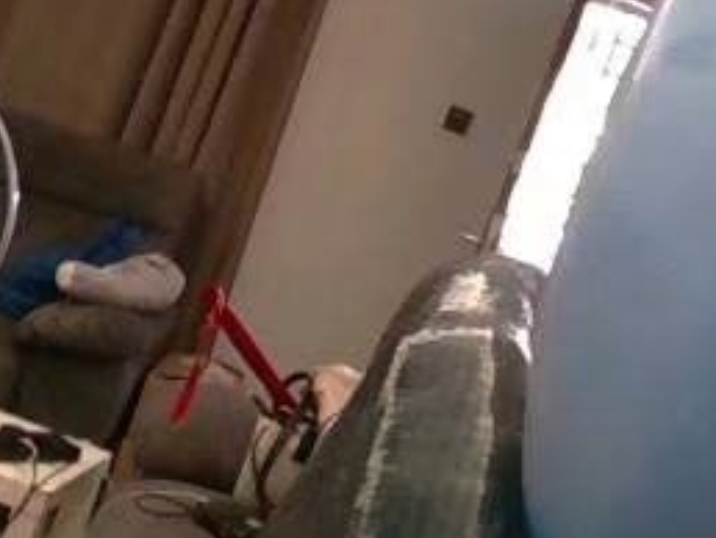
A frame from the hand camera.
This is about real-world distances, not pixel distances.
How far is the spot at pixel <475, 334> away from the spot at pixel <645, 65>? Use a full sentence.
The distance from the spot at pixel <475, 334> to the spot at pixel <645, 65> is 1.9 cm.

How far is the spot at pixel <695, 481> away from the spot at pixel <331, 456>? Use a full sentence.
The distance from the spot at pixel <695, 481> to the spot at pixel <331, 456> is 2.3 cm.

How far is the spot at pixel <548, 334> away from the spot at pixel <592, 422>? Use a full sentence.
The distance from the spot at pixel <548, 334> to the spot at pixel <592, 422> is 0.6 cm.

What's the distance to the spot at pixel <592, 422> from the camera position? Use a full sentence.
The distance from the camera to the spot at pixel <592, 422> is 5.7 cm.

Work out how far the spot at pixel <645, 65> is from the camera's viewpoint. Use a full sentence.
The distance from the camera to the spot at pixel <645, 65> is 6.1 cm.

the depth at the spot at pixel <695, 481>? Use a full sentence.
From where the picture was taken, the spot at pixel <695, 481> is about 5.4 cm away.

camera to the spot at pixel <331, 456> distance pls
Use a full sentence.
The distance from the camera to the spot at pixel <331, 456> is 6.8 cm.

